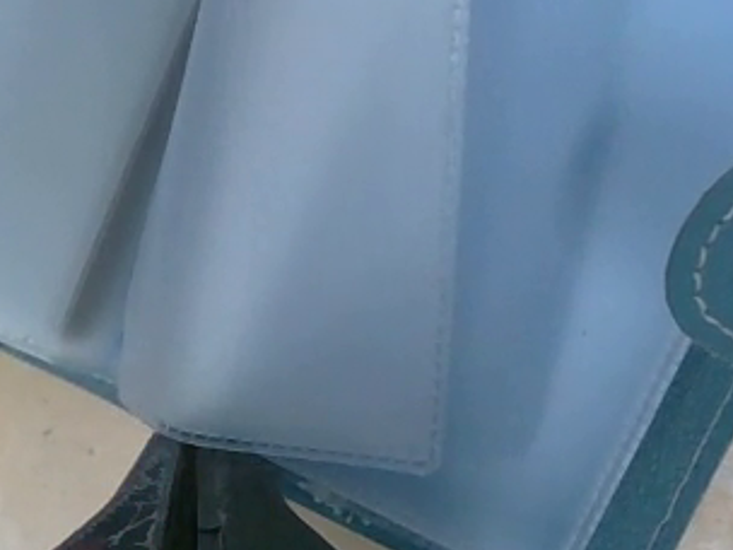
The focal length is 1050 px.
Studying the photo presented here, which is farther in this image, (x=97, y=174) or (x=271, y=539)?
(x=97, y=174)

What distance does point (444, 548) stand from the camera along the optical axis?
5.95 inches

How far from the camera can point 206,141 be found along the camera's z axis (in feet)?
0.401

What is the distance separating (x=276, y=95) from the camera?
0.120 m

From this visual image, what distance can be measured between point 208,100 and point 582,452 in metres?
0.069

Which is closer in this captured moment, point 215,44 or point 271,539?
point 271,539

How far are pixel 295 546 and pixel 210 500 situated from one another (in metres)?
0.018

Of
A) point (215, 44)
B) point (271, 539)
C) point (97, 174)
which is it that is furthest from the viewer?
point (97, 174)

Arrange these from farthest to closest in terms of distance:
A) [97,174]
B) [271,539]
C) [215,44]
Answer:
[97,174] → [215,44] → [271,539]

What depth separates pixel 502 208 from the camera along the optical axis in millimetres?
143

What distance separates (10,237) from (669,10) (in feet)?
0.302

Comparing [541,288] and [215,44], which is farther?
[541,288]

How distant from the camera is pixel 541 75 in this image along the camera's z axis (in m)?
0.141

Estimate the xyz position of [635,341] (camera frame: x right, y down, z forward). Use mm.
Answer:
(35, 9, 142)

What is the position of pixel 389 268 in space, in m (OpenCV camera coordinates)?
(0.002, -0.001, 0.125)

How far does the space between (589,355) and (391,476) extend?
0.032 meters

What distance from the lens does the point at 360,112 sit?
0.399 feet

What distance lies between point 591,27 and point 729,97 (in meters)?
0.019

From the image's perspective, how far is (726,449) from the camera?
14.6 cm

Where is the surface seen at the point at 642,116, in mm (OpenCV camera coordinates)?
(35, -20, 139)

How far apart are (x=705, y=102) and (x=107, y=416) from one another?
0.097 meters

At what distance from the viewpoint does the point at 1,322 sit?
0.144m

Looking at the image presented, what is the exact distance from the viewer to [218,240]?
0.122m
